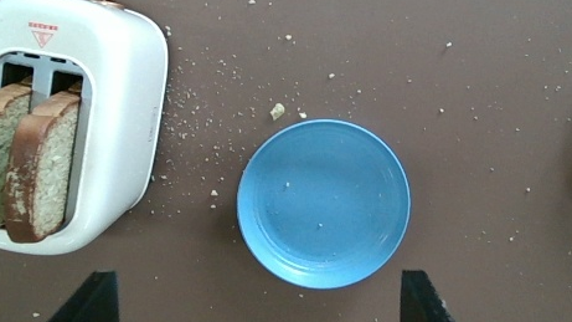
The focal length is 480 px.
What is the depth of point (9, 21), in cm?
38.6
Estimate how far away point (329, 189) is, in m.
0.563
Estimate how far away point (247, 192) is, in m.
0.549
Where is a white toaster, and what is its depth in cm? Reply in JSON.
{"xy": [51, 37], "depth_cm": 38.8}
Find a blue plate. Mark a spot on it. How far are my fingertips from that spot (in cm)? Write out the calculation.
Where the fingertips would meet: pixel (260, 280), depth ≈ 16.4 cm
Blue plate: pixel (324, 198), depth ≈ 56.4 cm
Forward = object depth − fingertip depth = 56.4 − 16.4 = 40.0 cm
Right of the fingertips ≈ 5.0 cm
Down from the fingertips ≈ 5.4 cm
Distance = √(forward² + right² + down²) = √(40.0² + 5.0² + 5.4²) = 40.7 cm
